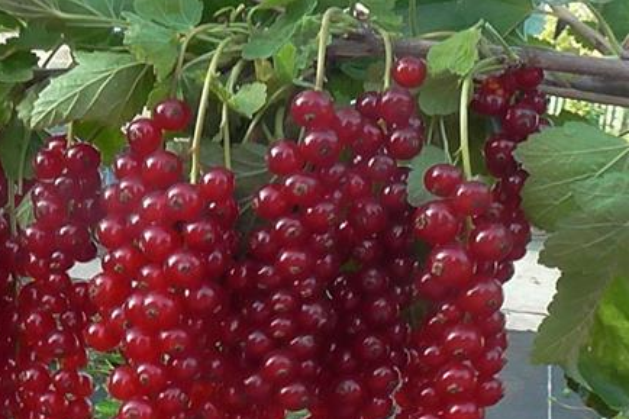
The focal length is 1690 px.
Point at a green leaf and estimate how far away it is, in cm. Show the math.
Pixel: (94, 92)
Endpoints: (32, 112), (151, 74)
Apparent size = √((151 − 32)² + (112 − 74)²) = 125 px
True size ≈ 5.5 cm
Distance from the camera = focal length × true size / apparent size = 1690 × 5.5 / 125 = 74.4 cm
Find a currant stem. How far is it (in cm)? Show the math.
Pixel: (203, 109)
Endpoints: (190, 180), (225, 38)
Apparent size = √((225 − 190)² + (180 − 38)²) = 146 px
True size ≈ 6.1 cm
Distance from the camera = focal length × true size / apparent size = 1690 × 6.1 / 146 = 70.6 cm
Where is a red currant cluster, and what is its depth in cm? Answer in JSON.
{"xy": [464, 303], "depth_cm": 68.2}
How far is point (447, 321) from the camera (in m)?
0.69
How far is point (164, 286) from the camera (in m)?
0.68
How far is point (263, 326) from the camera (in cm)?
70.0
